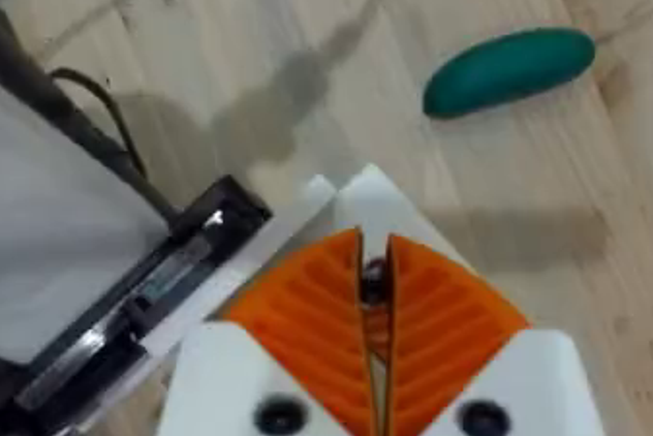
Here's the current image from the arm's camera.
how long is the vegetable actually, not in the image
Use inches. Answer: 4
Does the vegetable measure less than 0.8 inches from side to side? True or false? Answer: False.
